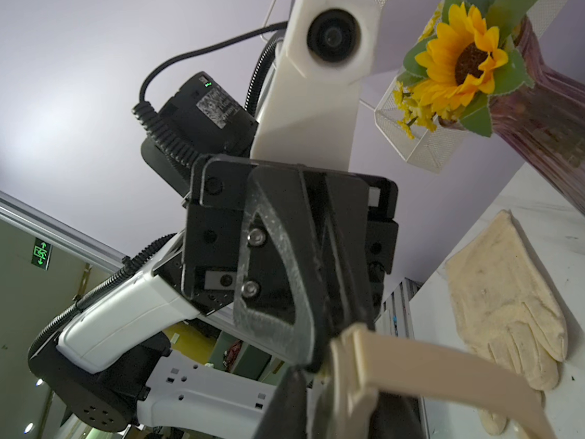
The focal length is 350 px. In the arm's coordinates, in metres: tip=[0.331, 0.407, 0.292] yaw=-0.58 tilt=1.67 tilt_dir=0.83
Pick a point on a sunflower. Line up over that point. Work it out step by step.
Sunflower: pixel (459, 58)
Where the gripper would land: (335, 382)
Gap right in the image ≈ 0.123 m
Gap up in the image ≈ 0.201 m
Image right, in the arm's axes = (cos(yaw), sin(yaw)) = (cos(-0.58), sin(-0.58)) = (0.836, -0.548)
Image up, in the arm's axes = (-sin(yaw), cos(yaw)) = (0.548, 0.836)
Move = gap right × image right + gap up × image up = 0.123 × (0.836, -0.548) + 0.201 × (0.548, 0.836) = (0.213, 0.101) m
New position = tip + move = (0.331, 0.407) + (0.213, 0.101) = (0.544, 0.508) m
Distance to move = √(0.213² + 0.101²) = 0.236 m
Lined up before moving (within 0.02 m)? 0.236 ≥ 0.02, so no
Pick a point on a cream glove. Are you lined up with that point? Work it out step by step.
Cream glove: pixel (507, 312)
Where the gripper would land: (335, 382)
Gap right in the image ≈ -0.039 m, ignoring height (the point only appears right of the landing spot because of the viewpoint)
Gap up in the image ≈ 0.280 m
Image right, in the arm's axes = (cos(yaw), sin(yaw)) = (cos(-0.58), sin(-0.58)) = (0.836, -0.548)
Image up, in the arm's axes = (-sin(yaw), cos(yaw)) = (0.548, 0.836)
Move = gap right × image right + gap up × image up = -0.039 × (0.836, -0.548) + 0.280 × (0.548, 0.836) = (0.121, 0.255) m
New position = tip + move = (0.331, 0.407) + (0.121, 0.255) = (0.452, 0.662) m
Distance to move = √(0.121² + 0.255²) = 0.282 m
Lined up (within 0.02 m)? 0.282 ≥ 0.02, so no
